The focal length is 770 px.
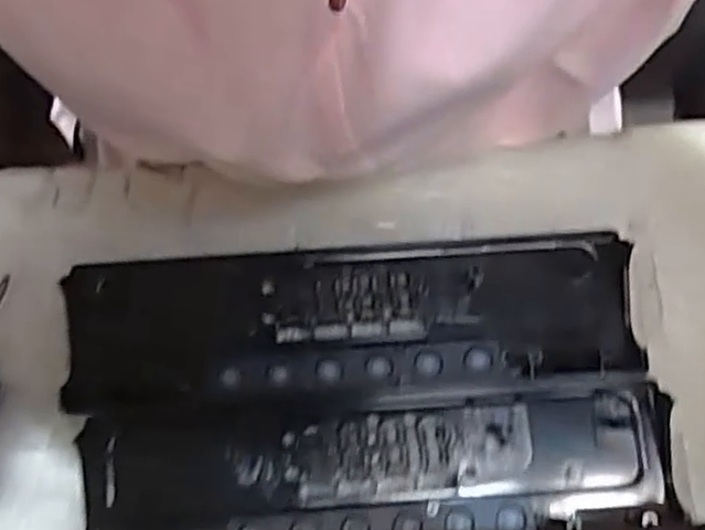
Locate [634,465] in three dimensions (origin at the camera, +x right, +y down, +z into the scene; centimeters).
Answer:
(11.9, 8.5, 32.0)

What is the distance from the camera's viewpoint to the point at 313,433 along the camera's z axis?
329 mm

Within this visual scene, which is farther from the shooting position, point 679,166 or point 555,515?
point 679,166

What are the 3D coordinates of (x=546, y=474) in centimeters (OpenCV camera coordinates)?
(8.3, 9.0, 32.3)

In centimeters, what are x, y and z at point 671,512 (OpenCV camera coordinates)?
(13.1, 10.2, 30.9)

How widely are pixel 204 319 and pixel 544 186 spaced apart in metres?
0.172

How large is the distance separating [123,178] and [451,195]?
0.158 m

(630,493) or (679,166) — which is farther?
(679,166)

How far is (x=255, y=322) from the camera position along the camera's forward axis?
343 millimetres

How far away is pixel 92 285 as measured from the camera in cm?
34.4

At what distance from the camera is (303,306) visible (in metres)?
0.346

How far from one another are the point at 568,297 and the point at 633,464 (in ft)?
0.254

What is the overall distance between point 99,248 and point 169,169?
2.06 inches

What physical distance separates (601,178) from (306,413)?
0.178 meters

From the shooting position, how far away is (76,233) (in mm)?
357

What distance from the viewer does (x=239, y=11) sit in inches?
8.32

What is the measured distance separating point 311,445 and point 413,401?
0.048 metres

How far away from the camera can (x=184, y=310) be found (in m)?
0.343

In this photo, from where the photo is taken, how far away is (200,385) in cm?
33.2

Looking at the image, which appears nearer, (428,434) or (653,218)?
(428,434)

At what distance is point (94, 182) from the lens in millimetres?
371
